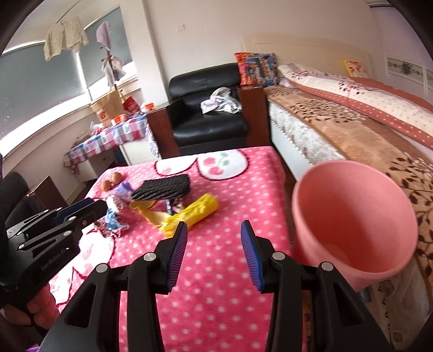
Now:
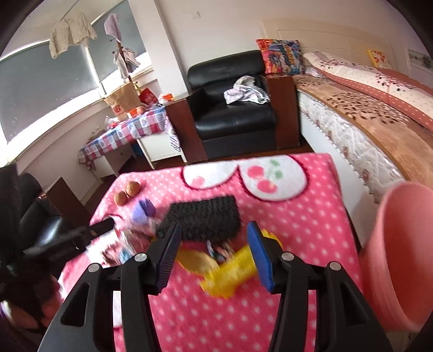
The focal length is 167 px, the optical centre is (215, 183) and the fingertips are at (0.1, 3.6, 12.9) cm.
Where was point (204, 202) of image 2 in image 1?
[167, 179]
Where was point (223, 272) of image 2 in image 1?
[174, 219]
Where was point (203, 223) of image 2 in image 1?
[163, 188]
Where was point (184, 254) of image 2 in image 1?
[150, 213]
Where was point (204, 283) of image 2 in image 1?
[161, 227]
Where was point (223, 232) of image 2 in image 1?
[177, 195]
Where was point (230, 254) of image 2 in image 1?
[181, 211]
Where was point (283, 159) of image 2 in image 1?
[231, 152]
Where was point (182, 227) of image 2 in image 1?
[149, 194]
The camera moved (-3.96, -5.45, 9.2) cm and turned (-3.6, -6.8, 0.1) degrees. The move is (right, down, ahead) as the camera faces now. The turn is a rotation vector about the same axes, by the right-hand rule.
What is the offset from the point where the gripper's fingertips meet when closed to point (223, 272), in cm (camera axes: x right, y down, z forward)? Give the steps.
Match in image 1: (174, 219)
Lens distortion: too large to triangulate
Depth ~ 15.2 cm
Right of the camera ~ 0.9 cm
Down from the camera ~ 9.0 cm
Offset = (right, down, depth) - fingertips = (0.9, 9.0, 15.2) - (0.1, 3.6, 12.9) = (0.8, 5.4, 2.3) cm
Would the fingertips close on that exact spot? no
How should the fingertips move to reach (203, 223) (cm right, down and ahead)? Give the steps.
Match in image 1: (163, 188)
Lens distortion: small
Corrected for the turn = (163, 188) rotated by (3.6, 6.8, -0.1) degrees = (184, 178)
Parallax in y = 178 - 223 = -45 px
Pixels from centre = 178 - 183 = -5 px
Depth = (focal length * move down - pixels from centre * move ahead) / parallax = (167 * (-5.45) - (-5) * 9.2) / (-45) = (-910.15 - (-46)) / (-45) = -864.15 / (-45) = 19.2 cm
Right of the camera = (x - centre x) * depth / focal length = (203 - 215) * 19.2 / 167 = -1.4 cm
Down from the camera = (y - centre y) * depth / focal length = (223 - 183) * 19.2 / 167 = 4.6 cm
Offset = (right, down, depth) - fingertips = (-1.4, 4.6, 19.2) - (0.1, 3.6, 12.9) = (-1.5, 1.0, 6.3) cm
Would the fingertips close on that exact spot? no
